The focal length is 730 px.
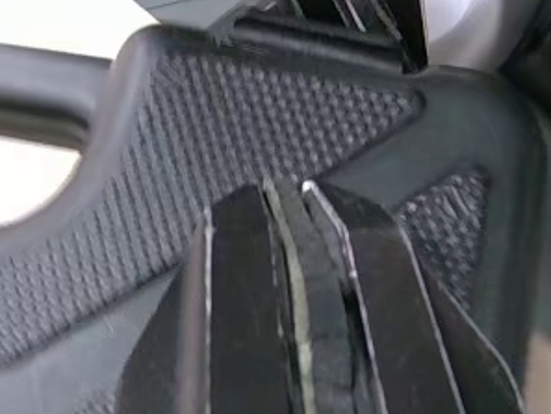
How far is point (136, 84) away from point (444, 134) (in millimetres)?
46

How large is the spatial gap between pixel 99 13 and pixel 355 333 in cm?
17.9

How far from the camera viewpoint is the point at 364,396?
59 mm

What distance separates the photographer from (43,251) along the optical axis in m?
0.102

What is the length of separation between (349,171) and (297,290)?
0.040 m

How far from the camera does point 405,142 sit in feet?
0.350

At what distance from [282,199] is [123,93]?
0.037m

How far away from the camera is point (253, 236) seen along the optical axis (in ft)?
0.245

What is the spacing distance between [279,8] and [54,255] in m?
0.055

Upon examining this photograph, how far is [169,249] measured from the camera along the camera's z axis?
0.102 metres

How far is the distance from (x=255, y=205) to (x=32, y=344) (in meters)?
0.039

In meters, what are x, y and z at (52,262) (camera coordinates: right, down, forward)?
(-0.031, 0.008, 0.101)

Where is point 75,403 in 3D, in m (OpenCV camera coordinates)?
(-0.026, 0.026, 0.094)

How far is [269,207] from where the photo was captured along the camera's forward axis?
0.082 m

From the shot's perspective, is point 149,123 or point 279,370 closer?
point 279,370

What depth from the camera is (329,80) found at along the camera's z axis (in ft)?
0.356

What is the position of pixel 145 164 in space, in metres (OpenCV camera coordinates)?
(-0.019, -0.006, 0.106)

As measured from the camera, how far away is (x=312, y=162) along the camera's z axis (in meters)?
0.107

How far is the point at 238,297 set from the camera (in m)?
0.065
